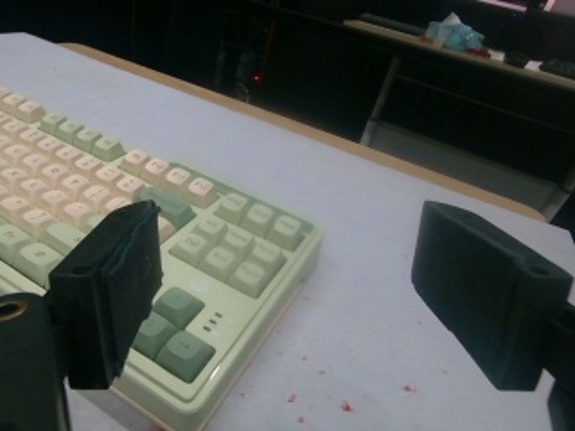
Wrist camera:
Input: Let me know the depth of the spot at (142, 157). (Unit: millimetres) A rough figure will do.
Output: approx. 268 millimeters
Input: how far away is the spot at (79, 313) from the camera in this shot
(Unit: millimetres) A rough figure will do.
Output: approx. 63 millimeters
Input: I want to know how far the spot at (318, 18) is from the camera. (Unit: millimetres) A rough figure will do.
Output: approx. 1221 millimeters
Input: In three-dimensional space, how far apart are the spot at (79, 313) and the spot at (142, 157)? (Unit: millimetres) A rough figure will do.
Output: approx. 224 millimeters
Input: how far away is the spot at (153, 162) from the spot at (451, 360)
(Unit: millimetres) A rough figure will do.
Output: approx. 229 millimeters
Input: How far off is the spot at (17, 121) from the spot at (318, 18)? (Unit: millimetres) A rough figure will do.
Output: approx. 1122 millimeters
